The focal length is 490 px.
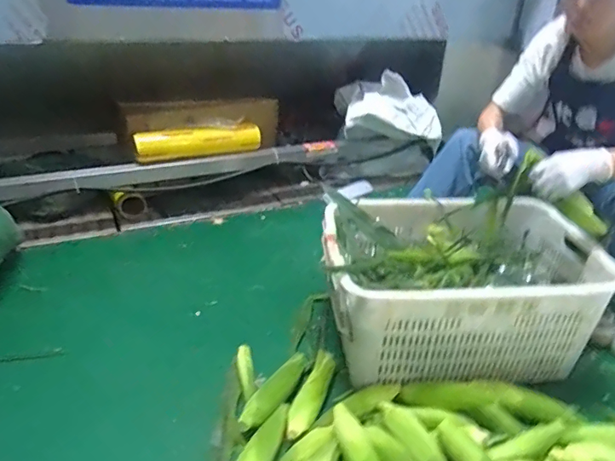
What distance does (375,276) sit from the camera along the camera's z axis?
1.184 metres

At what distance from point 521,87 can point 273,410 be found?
1.064 metres

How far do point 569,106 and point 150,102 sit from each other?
132.1 cm

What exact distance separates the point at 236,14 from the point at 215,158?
47.6 cm

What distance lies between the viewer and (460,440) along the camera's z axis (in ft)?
2.802

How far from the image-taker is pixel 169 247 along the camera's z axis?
1.596 meters

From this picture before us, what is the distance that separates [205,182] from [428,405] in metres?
1.137

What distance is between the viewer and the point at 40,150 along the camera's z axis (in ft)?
6.031

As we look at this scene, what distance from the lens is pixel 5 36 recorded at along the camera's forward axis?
138.6 cm

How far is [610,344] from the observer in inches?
48.09

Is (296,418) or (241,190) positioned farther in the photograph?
(241,190)

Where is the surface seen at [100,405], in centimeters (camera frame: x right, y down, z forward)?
(-42.8, 36.3, 103.0)

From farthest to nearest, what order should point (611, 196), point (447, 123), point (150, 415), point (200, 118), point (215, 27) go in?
point (447, 123) > point (200, 118) > point (215, 27) > point (611, 196) > point (150, 415)

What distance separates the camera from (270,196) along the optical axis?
203.0 centimetres

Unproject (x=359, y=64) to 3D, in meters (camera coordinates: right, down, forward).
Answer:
(0.201, -0.638, 1.905)

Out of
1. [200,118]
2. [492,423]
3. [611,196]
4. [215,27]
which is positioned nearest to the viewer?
[492,423]

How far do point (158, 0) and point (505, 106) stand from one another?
1027 millimetres

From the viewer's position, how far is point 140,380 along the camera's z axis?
1097 millimetres

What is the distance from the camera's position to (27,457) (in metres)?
0.938

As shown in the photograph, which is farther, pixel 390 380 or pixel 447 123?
pixel 447 123

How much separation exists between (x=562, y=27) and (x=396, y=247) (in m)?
0.710

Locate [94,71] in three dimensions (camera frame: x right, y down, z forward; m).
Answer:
(-0.656, -0.490, 1.578)

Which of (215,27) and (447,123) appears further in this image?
(447,123)
